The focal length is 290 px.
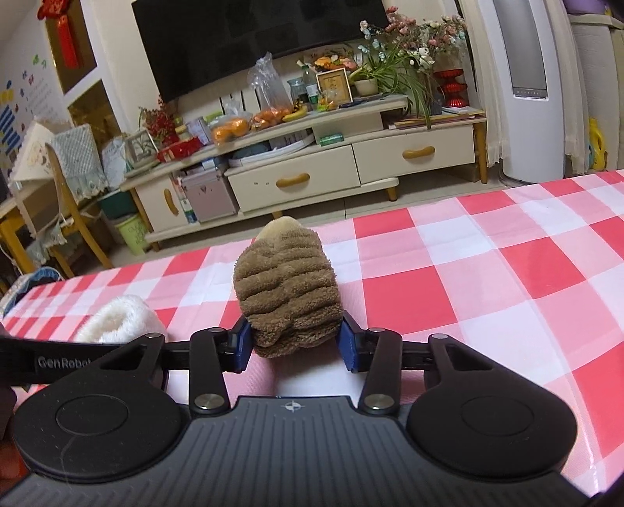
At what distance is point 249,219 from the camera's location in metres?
1.43

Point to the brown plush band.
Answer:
(287,296)

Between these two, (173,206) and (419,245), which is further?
(173,206)

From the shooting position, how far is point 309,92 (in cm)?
115.1

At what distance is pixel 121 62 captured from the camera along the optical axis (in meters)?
1.21

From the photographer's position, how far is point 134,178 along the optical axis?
1297 millimetres

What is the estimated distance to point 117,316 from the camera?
0.554 ft

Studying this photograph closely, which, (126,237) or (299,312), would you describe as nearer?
(299,312)

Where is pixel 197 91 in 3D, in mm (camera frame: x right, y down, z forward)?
(-501, -801, 1289)

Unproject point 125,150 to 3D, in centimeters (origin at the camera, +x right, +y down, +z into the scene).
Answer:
(-92.2, -52.5, 132.9)

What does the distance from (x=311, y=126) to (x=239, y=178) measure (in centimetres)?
37.2

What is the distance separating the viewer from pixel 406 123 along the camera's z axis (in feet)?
3.36

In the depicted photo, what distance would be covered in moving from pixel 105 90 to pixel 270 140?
45.49 inches

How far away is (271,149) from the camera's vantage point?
4.063 ft

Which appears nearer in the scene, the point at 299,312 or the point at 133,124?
the point at 299,312

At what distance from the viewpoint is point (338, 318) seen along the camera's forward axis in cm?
12.1

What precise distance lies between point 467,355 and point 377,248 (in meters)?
0.15

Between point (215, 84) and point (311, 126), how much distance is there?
610mm
